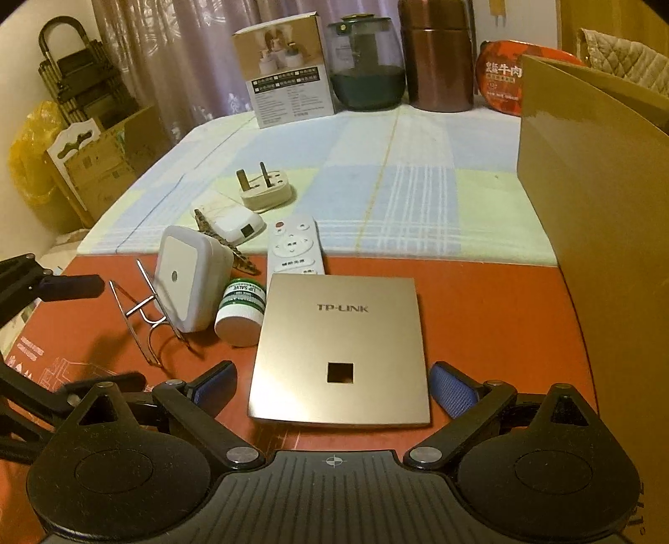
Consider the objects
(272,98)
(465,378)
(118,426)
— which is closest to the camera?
(118,426)

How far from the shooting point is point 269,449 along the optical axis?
147mm

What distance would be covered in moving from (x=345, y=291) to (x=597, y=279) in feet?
0.493

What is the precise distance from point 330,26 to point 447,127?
24.6cm

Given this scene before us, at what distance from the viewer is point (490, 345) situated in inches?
6.40

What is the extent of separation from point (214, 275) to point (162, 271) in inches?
2.10

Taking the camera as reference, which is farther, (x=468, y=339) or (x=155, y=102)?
(x=155, y=102)

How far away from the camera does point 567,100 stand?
127 millimetres

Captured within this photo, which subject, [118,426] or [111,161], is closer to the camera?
[118,426]

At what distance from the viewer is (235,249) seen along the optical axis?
0.831 feet

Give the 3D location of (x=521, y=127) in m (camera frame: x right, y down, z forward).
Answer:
(0.180, -0.154, 0.229)

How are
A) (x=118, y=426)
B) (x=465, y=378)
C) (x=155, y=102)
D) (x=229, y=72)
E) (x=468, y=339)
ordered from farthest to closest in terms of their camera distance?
(x=155, y=102), (x=229, y=72), (x=468, y=339), (x=465, y=378), (x=118, y=426)

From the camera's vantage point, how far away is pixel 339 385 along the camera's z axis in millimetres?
147

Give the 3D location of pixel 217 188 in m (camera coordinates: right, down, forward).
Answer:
(-0.143, -0.126, 0.359)

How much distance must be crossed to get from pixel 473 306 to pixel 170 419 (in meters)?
0.175

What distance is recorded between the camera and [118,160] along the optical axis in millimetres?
868

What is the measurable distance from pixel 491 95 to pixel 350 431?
520mm

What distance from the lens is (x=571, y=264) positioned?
0.164 metres

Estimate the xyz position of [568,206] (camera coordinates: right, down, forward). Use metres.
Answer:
(0.157, -0.056, 0.160)

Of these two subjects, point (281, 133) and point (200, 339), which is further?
point (281, 133)

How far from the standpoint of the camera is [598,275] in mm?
128

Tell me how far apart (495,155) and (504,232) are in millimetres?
148

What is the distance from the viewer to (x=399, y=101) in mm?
452
